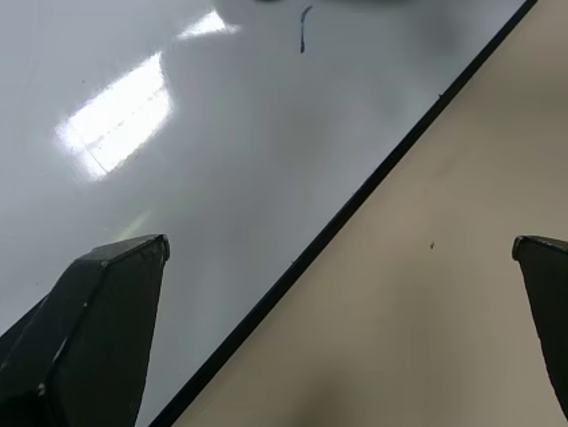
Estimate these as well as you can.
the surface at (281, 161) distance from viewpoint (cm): 17.2
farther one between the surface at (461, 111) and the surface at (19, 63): surface at (461, 111)
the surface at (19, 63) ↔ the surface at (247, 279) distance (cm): 8.7
